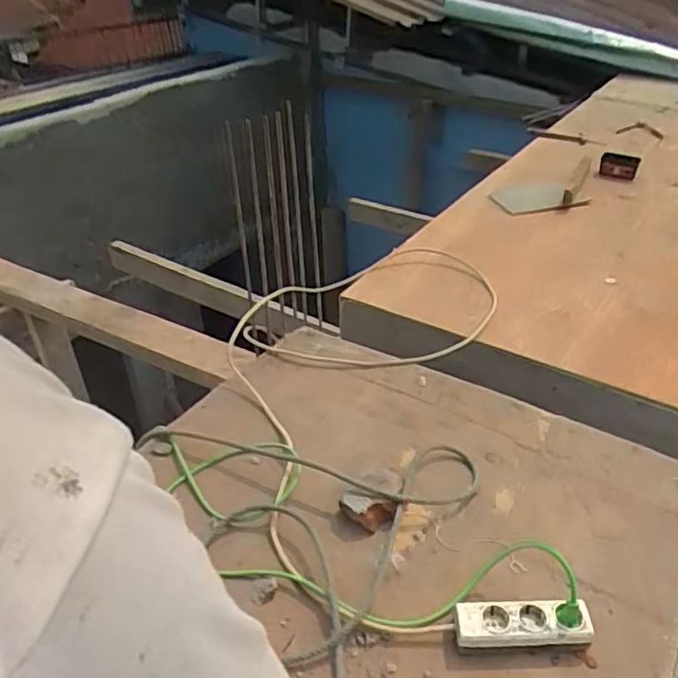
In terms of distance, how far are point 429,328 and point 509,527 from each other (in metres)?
0.605

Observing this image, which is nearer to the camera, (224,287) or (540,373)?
(540,373)

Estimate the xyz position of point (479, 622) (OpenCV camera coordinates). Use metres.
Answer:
(0.194, 0.391, 0.836)

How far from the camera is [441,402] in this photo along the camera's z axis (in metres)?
1.253

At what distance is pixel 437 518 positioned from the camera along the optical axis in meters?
1.018

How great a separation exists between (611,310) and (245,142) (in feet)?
3.109

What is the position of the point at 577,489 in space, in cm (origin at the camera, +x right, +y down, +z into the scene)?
(41.9, 26.5, 106.2)

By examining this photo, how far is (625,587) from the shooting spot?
901 mm

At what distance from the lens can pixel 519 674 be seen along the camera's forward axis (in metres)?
0.812

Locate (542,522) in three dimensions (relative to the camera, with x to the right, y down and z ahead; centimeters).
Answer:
(33.8, 30.4, 100.7)

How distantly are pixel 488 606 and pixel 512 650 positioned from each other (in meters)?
0.067

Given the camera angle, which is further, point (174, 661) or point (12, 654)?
point (174, 661)

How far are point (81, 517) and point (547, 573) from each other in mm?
936

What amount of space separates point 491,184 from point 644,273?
2.207 feet

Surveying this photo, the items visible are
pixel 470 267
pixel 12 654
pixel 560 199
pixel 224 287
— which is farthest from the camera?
pixel 224 287

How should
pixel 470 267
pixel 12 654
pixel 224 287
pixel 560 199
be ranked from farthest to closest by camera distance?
pixel 224 287 > pixel 560 199 > pixel 470 267 > pixel 12 654

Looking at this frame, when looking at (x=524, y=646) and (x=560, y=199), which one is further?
(x=560, y=199)

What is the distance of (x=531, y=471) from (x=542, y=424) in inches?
4.94

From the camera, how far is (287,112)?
1.379 m

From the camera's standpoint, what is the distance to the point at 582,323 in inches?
58.07

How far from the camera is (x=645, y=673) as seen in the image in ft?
2.605

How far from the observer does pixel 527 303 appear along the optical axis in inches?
59.75

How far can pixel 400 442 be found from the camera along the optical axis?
1176mm
